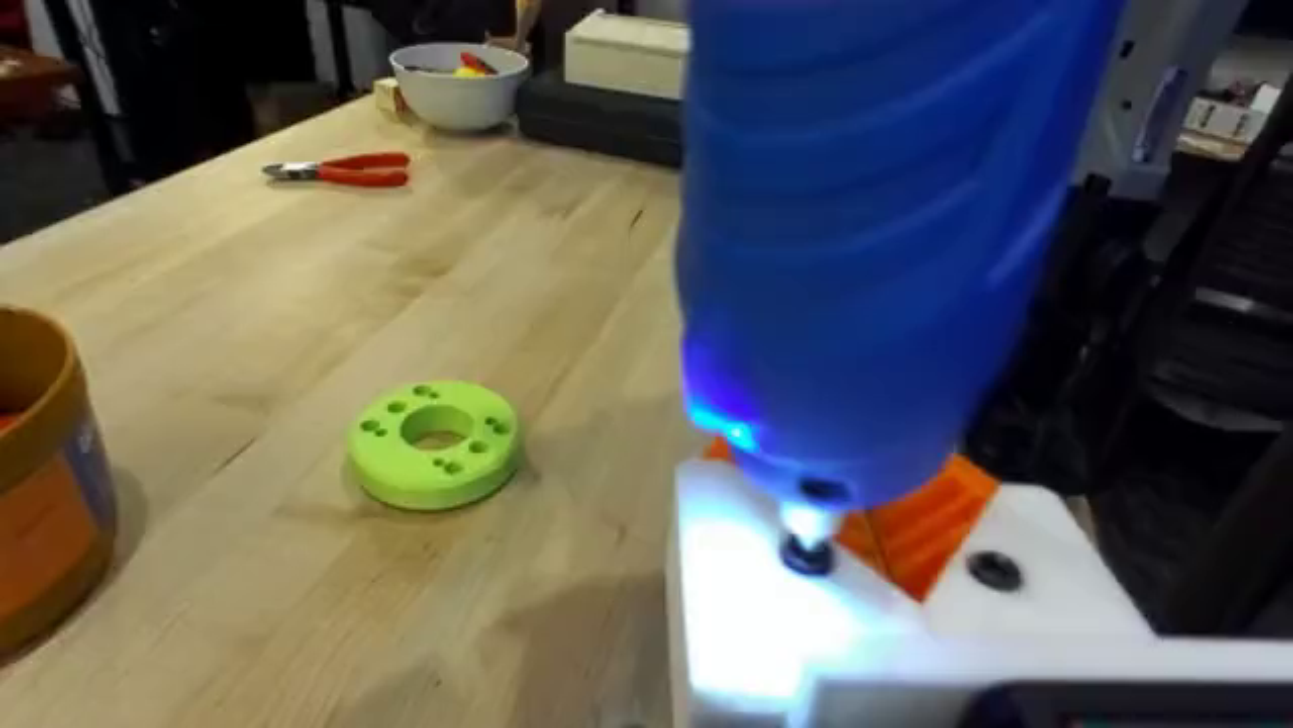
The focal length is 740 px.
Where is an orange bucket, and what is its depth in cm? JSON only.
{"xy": [41, 504], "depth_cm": 27.7}
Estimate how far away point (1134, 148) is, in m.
0.36
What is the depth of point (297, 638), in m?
0.31
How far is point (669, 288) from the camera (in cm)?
58.0
